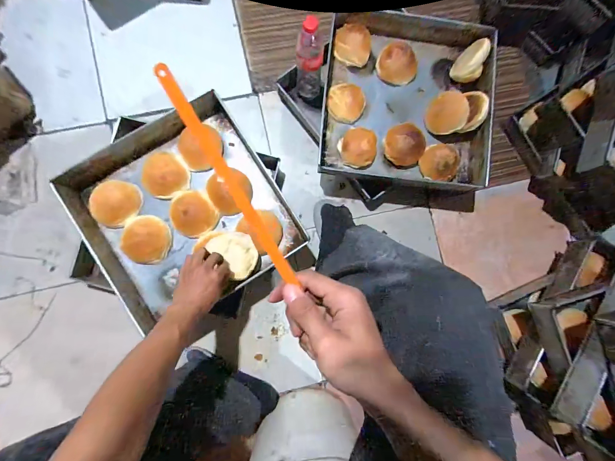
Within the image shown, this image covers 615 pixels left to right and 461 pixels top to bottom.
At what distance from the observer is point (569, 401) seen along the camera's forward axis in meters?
0.605

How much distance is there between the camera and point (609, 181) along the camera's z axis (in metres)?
0.646

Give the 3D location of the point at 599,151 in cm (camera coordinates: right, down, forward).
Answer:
(64.4, -17.3, 64.4)

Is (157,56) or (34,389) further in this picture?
(157,56)

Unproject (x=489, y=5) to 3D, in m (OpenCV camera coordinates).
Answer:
(0.565, -0.697, 0.904)

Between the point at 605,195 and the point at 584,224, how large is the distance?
10.9 centimetres

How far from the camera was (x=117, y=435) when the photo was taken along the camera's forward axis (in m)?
0.306

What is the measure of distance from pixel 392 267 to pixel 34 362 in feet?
3.012

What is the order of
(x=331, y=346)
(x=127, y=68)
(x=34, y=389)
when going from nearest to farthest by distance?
(x=331, y=346)
(x=34, y=389)
(x=127, y=68)

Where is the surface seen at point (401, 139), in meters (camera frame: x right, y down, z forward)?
(0.239, -0.232, 0.737)

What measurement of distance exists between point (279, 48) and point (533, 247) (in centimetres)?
98.0

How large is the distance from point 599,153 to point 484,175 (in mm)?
219

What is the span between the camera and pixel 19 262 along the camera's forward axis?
76.0 cm

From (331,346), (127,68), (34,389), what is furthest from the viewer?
(127,68)

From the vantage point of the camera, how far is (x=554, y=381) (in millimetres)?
645

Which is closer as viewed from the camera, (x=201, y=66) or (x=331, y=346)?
(x=331, y=346)

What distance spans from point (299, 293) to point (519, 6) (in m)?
1.126

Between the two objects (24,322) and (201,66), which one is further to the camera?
(201,66)

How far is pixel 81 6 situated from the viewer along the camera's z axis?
78.8cm

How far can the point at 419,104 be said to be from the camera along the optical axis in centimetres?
79.5

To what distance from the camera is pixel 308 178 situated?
81.4 centimetres

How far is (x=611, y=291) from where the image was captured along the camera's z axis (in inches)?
25.81

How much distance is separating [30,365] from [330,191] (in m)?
0.891
